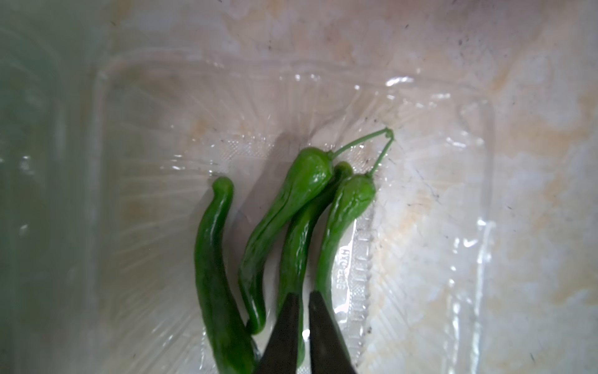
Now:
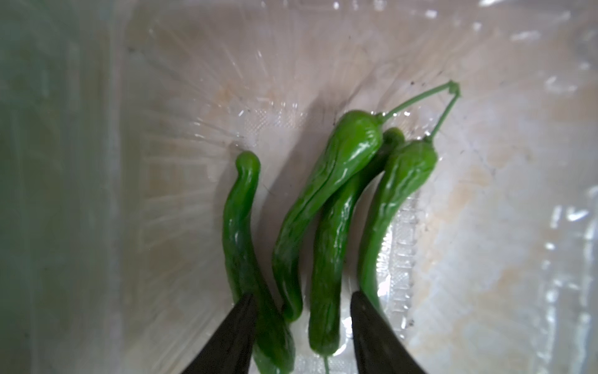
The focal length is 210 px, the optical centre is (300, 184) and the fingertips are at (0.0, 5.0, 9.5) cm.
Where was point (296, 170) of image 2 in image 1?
[264, 193]
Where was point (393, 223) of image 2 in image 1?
[351, 241]
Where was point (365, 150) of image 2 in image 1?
[316, 181]
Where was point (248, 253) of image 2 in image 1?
[218, 268]
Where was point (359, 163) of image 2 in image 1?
[312, 192]
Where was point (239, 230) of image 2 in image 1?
[211, 248]
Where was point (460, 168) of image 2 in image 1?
[409, 193]
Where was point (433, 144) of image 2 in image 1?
[372, 178]
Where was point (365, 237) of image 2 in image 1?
[322, 256]
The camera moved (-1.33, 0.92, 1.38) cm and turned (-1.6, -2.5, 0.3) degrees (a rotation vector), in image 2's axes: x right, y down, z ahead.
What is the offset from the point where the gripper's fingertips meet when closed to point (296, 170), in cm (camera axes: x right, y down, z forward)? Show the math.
In image 1: (264, 193)
Lens distortion: small
With the camera's turn undone = (264, 193) rotated by (1.6, 2.5, -0.3) degrees = (273, 187)
Disparity in x = 273 - 296 = -23 px
Pixels from centre = 273 - 300 = -27 px
Depth = (focal length · move right - pixels from centre · move ahead) / disparity = (210 · (-1.33) - (-27) · 1.38) / (-23) = (-279.3 - (-37.26)) / (-23) = -242.04 / (-23) = 10.5 cm
Right of the camera = (x - centre x) · depth / focal length = (296 - 300) · 10.5 / 210 = -0.2 cm
Down from the camera = (y - centre y) · depth / focal length = (170 - 184) · 10.5 / 210 = -0.7 cm
From the fingertips = (right, down, depth) - fingertips = (-0.2, -0.7, 10.5) - (0.0, 5.0, 9.5) = (-0.2, -5.7, 1.0) cm
Would the fingertips close on that exact spot? no
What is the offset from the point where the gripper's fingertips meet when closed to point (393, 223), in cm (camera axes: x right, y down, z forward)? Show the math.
In image 1: (351, 241)
Lens distortion: small
With the camera's turn undone = (351, 241) rotated by (1.6, 2.5, -0.3) degrees = (361, 235)
Disparity in x = 361 - 393 = -32 px
Pixels from centre = 361 - 300 = 61 px
Depth = (focal length · move right - pixels from centre · move ahead) / disparity = (210 · (-1.33) - 61 · 1.38) / (-32) = (-279.3 - 84.18) / (-32) = -363.48 / (-32) = 11.4 cm
Right of the camera ≈ 5.0 cm
Down from the camera ≈ 1.9 cm
From the fingertips = (right, down, depth) - fingertips = (5.0, 1.9, 11.4) - (0.0, 5.0, 9.5) = (5.0, -3.1, 1.9) cm
Would the fingertips close on that exact spot? no
